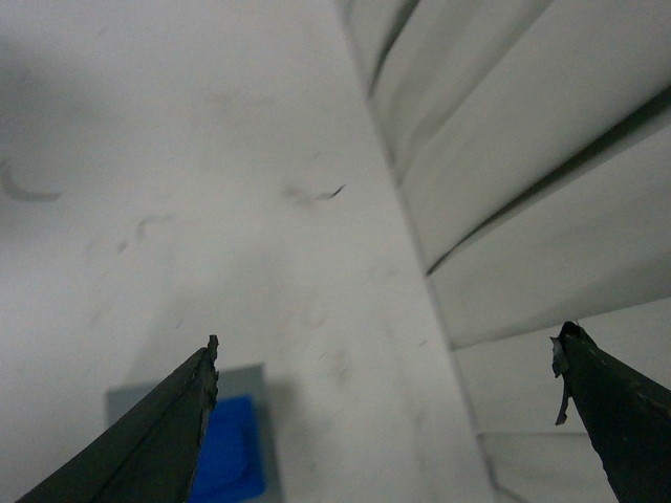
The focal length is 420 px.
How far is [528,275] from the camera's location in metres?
0.297

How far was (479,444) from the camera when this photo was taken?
1.284 ft

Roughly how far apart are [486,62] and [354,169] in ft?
0.658

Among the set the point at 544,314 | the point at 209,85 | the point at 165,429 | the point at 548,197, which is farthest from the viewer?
the point at 209,85

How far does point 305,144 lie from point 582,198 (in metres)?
0.296

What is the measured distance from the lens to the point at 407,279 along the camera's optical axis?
0.447 m

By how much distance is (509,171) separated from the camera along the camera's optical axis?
0.972 ft

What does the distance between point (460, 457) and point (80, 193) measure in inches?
16.08

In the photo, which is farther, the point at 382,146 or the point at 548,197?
the point at 382,146

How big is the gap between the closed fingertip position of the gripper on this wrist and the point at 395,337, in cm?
32.1

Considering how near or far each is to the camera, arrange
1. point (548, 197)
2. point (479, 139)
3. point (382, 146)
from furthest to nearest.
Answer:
point (382, 146), point (479, 139), point (548, 197)

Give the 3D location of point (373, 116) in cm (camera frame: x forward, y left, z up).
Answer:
(51.1, -4.6, 17.1)

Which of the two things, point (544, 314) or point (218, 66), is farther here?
point (218, 66)

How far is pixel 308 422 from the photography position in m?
0.342

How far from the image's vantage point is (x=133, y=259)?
1.098 feet

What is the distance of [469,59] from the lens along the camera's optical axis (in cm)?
32.3

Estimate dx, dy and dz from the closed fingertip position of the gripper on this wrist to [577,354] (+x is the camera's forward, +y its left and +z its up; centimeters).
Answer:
(-0.7, -4.7, 0.0)

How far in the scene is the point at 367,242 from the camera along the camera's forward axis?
0.445 meters

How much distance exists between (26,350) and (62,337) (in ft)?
0.069

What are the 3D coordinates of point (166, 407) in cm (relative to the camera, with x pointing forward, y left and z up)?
(7.7, 3.2, -2.8)

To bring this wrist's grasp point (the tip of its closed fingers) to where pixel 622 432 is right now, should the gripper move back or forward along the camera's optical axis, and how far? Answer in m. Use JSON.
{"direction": "back", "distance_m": 0.020}

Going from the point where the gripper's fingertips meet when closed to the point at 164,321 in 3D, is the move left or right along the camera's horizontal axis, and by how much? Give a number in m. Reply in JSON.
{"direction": "left", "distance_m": 0.142}

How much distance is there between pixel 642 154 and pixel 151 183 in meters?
0.356

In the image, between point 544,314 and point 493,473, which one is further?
point 493,473

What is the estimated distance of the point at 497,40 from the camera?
29.1cm

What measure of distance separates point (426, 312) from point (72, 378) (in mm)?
317

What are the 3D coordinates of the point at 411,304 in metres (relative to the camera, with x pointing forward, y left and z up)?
(0.436, -0.079, -0.050)
